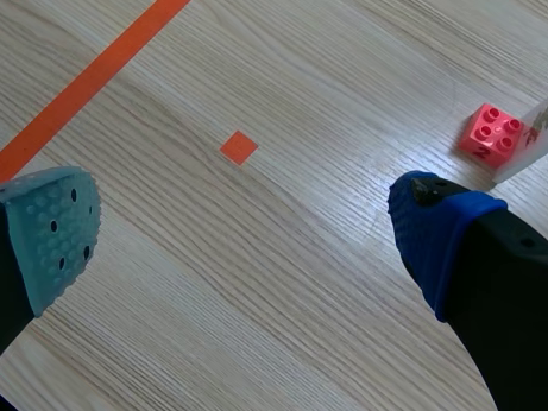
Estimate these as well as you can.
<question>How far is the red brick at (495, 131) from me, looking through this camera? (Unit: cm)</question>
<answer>32.4cm.</answer>
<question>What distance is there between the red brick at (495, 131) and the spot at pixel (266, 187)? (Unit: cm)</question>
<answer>16.8cm.</answer>
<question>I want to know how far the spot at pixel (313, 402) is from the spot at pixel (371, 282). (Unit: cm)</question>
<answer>8.4cm.</answer>
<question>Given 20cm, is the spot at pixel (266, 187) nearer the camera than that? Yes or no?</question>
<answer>No.</answer>
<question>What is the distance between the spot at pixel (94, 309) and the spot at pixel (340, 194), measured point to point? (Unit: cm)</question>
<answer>17.8cm.</answer>
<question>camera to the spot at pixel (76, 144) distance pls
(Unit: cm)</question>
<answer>32.4cm.</answer>
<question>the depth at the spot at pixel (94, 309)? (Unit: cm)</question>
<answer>29.9cm.</answer>
